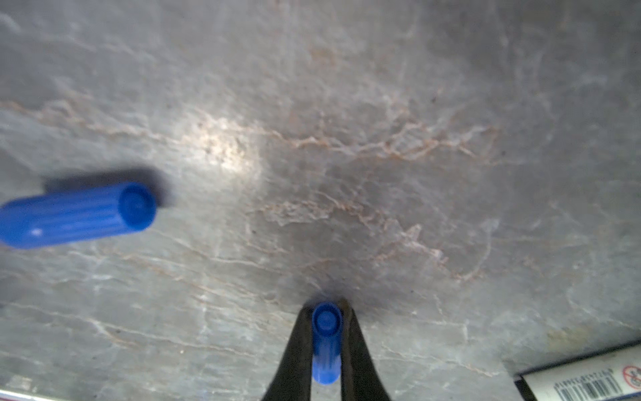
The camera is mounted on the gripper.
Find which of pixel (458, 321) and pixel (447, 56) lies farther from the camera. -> pixel (458, 321)
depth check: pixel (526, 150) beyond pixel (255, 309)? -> No
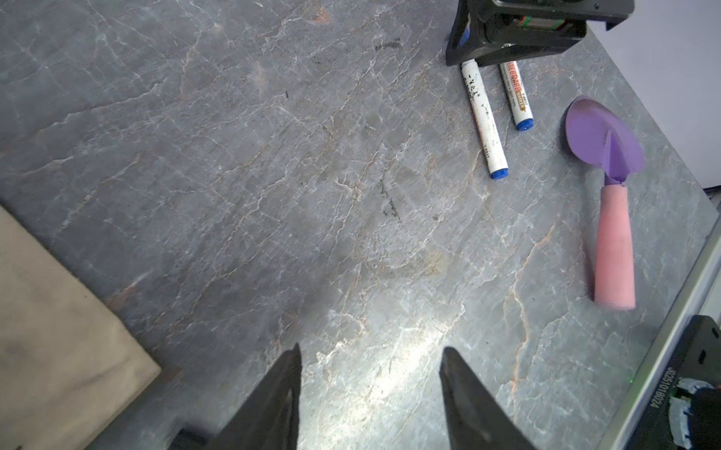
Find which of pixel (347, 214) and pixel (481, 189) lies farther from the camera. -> pixel (481, 189)
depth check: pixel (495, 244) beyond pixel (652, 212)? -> No
